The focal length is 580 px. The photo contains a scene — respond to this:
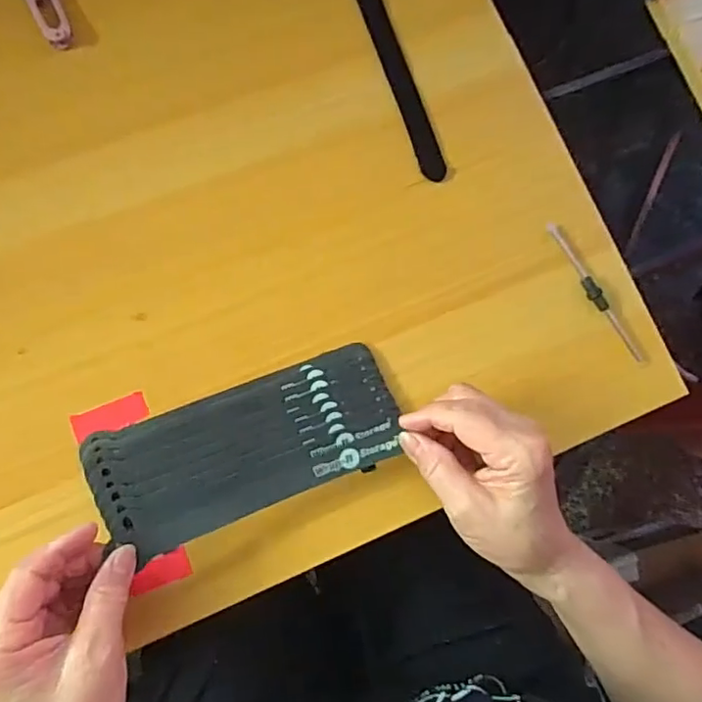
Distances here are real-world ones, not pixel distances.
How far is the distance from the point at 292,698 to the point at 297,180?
0.397 metres

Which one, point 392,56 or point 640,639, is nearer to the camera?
point 640,639

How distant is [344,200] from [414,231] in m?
0.055

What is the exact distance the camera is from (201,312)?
0.394 meters

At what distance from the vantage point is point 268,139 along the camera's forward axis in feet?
1.360

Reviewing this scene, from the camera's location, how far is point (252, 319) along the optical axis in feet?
1.300

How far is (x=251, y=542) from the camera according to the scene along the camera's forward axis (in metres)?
0.386

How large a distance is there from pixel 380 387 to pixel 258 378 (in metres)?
0.082

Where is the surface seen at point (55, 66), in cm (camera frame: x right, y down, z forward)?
(-21.0, -20.2, 40.2)

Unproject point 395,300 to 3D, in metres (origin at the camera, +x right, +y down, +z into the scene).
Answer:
(0.029, -0.036, 0.410)

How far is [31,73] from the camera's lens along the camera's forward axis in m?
0.399

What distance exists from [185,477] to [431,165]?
0.908 feet

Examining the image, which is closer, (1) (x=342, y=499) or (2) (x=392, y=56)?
(1) (x=342, y=499)

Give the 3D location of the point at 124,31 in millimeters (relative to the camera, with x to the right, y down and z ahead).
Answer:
(-166, -233, 418)

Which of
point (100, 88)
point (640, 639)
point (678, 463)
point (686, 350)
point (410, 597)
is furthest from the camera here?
point (686, 350)

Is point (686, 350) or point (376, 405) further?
point (686, 350)

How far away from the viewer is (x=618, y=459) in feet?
3.301

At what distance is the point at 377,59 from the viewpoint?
43.2cm

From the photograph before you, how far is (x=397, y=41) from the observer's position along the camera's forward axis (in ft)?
1.448

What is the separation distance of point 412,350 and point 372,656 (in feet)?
0.842

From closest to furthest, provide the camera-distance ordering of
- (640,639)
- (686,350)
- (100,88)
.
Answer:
(640,639)
(100,88)
(686,350)

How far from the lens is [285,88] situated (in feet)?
1.373

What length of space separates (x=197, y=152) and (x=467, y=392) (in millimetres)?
250
